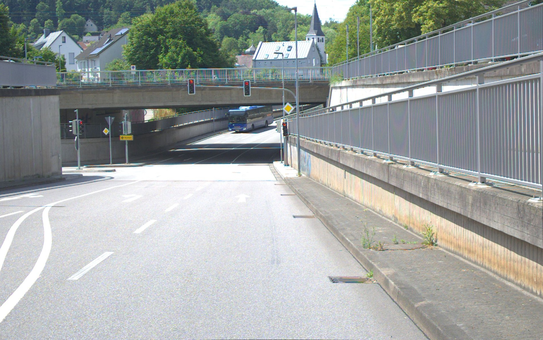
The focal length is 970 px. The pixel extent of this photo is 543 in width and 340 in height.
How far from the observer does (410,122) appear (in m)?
16.7

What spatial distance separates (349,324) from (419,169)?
22.6 feet

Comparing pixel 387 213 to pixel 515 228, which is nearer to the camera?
pixel 515 228

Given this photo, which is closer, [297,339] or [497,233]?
[297,339]

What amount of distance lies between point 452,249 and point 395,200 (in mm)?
5837

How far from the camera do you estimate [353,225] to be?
17.2 m

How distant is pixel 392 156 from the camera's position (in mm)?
20911

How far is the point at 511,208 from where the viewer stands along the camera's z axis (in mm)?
9314

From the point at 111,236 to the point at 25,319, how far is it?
25.7 ft

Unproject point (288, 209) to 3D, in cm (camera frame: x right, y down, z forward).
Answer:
(47, 105, 2378)

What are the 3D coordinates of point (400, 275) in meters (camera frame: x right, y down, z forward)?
(1.41, 1.17, 10.45)

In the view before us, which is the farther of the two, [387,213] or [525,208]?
[387,213]

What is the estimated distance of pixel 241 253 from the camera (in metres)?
14.0

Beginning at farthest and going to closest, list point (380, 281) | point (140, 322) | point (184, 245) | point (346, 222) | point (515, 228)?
1. point (346, 222)
2. point (184, 245)
3. point (380, 281)
4. point (515, 228)
5. point (140, 322)

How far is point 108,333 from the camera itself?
26.2 ft

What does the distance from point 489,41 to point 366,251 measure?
1443cm

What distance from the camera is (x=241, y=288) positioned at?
10544 mm

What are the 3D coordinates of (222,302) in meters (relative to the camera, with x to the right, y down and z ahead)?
(-0.46, 1.34, 9.62)

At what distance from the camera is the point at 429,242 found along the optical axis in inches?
543

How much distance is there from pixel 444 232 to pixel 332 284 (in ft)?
9.26

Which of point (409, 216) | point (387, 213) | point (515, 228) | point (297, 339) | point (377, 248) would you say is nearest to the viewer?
point (297, 339)

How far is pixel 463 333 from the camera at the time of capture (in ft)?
24.1

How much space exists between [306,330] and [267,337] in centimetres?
51
